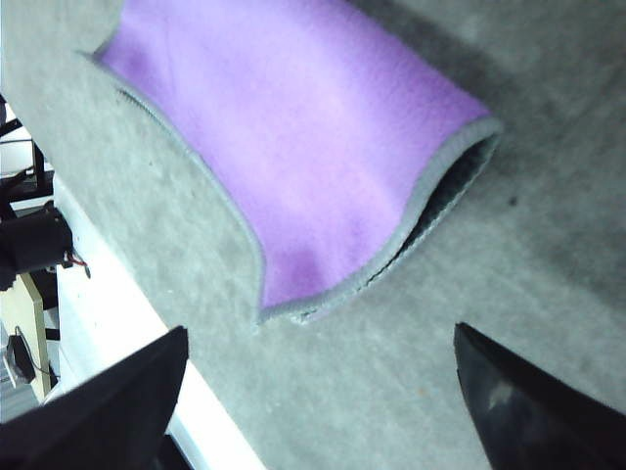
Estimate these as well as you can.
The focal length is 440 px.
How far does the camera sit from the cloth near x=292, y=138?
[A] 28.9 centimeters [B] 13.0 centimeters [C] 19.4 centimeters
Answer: C
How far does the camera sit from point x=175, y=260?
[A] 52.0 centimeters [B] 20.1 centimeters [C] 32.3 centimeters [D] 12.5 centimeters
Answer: C
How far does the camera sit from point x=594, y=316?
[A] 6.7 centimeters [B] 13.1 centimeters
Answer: B
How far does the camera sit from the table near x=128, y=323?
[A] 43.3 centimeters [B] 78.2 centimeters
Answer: A
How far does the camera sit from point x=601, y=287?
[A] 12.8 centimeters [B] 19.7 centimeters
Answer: A
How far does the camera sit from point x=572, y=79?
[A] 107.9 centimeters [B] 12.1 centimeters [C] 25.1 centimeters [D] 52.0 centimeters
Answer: B
